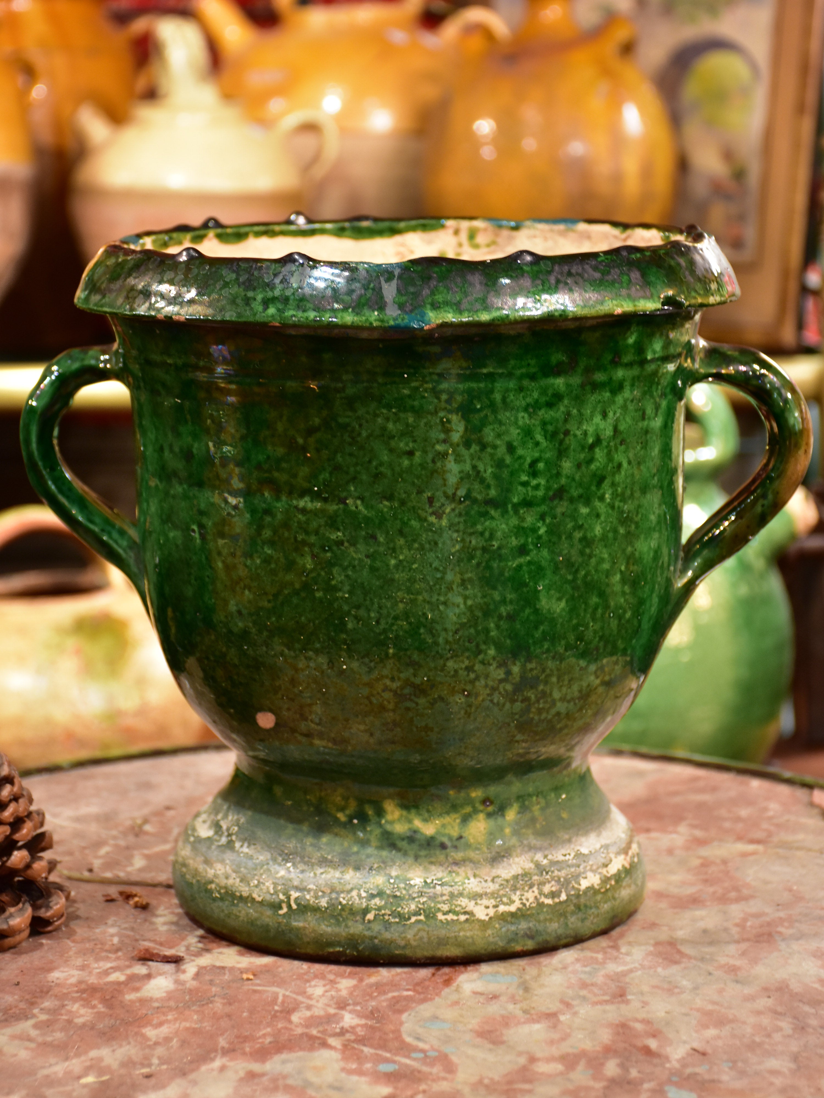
(1) I'd like to know the distance between the scalloped rim at [410, 280] and the green glazed planter at [412, 551]. Roughly is fine.
Solution: 4in.
(2) Tell me how far it is between the point at [208, 578] and the cream colored jug at [186, 152]. Roughly is fine.
Solution: 31in.
(3) How far into the scene is the cream colored jug at [186, 152], counting from the camera? Roughly is fine.
Solution: 61in.
